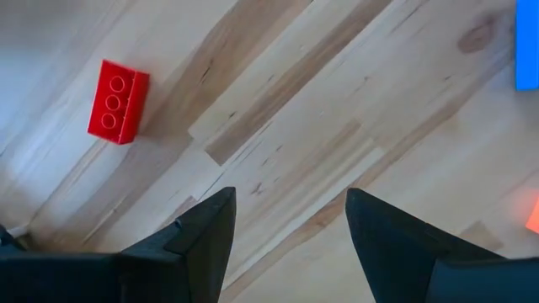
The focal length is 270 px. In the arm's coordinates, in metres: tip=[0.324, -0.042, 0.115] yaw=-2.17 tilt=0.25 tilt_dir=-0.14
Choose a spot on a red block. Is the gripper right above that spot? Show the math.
Red block: at (122, 84)
Spot straight below the gripper: (300, 157)
Gap right in the picture ≈ -0.149 m
Gap up in the picture ≈ 0.063 m
Picture right, in the arm's axes = (cos(yaw), sin(yaw)) = (cos(-2.17), sin(-2.17)) = (-0.564, -0.826)
Picture up, in the arm's axes = (-sin(yaw), cos(yaw)) = (0.826, -0.564)
Move = gap right × picture right + gap up × picture up = -0.149 × (-0.564, -0.826) + 0.063 × (0.826, -0.564) = (0.136, 0.088) m
New position = tip + move = (0.324, -0.042) + (0.136, 0.088) = (0.460, 0.046) m
Distance to move = √(0.136² + 0.088²) = 0.162 m
Lined up (within 0.02 m)? 0.162 ≥ 0.02, so no
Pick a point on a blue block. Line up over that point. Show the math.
Blue block: at (526, 24)
Spot straight below the gripper: (300, 157)
Gap right in the picture ≈ 0.158 m
Gap up in the picture ≈ 0.099 m
Picture right, in the arm's axes = (cos(yaw), sin(yaw)) = (cos(-2.17), sin(-2.17)) = (-0.564, -0.826)
Picture up, in the arm's axes = (-sin(yaw), cos(yaw)) = (0.826, -0.564)
Move = gap right × picture right + gap up × picture up = 0.158 × (-0.564, -0.826) + 0.099 × (0.826, -0.564) = (-0.007, -0.186) m
New position = tip + move = (0.324, -0.042) + (-0.007, -0.186) = (0.317, -0.228) m
Distance to move = √((-0.007)² + (-0.186)²) = 0.186 m
Lined up before moving (within 0.02 m)? 0.186 ≥ 0.02, so no
